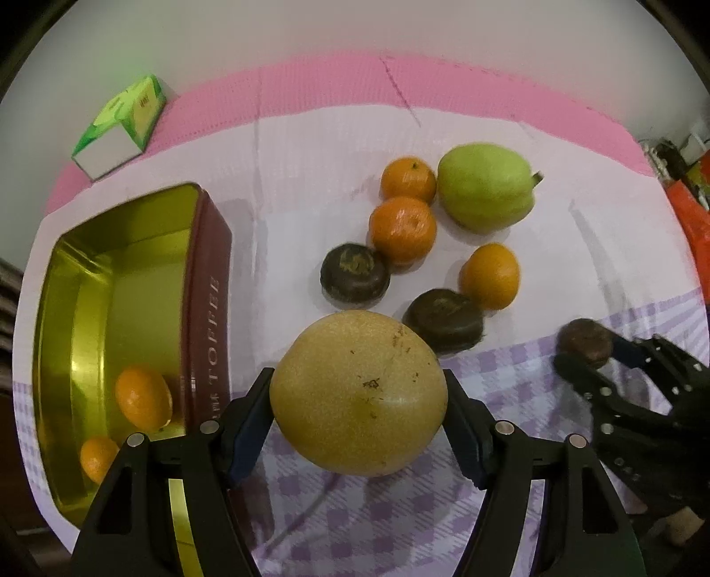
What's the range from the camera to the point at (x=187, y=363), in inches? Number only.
4
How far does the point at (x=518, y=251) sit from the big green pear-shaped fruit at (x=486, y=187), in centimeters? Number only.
7
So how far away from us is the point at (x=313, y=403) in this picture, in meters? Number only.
0.08
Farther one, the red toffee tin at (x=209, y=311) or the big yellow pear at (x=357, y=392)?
red toffee tin
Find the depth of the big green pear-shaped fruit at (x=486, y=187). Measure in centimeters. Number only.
13
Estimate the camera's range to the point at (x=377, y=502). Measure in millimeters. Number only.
123
